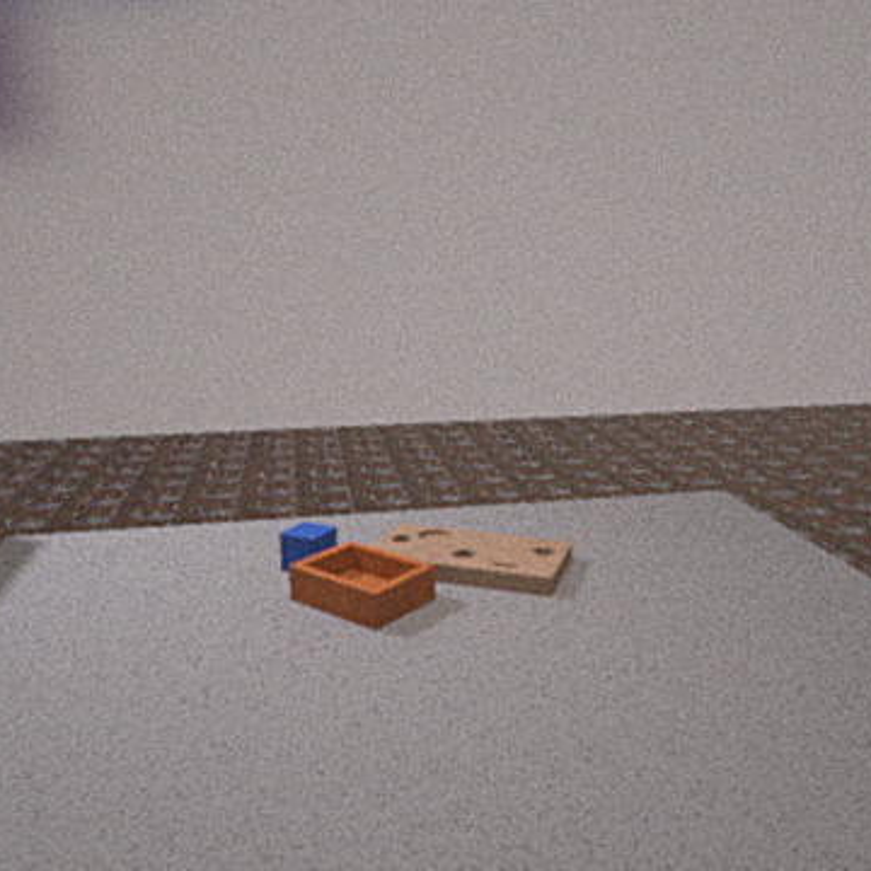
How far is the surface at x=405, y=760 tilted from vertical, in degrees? roughly 90 degrees
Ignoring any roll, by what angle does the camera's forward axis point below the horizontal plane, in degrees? roughly 13 degrees
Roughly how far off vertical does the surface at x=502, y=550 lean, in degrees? roughly 90 degrees
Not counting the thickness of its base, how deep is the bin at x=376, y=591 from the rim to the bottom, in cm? roughly 2.5 centimeters
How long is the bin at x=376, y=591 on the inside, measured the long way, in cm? roughly 8.7 centimeters
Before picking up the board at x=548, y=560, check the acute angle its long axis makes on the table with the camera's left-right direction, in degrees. roughly 20 degrees
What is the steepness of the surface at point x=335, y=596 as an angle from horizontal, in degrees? roughly 89 degrees
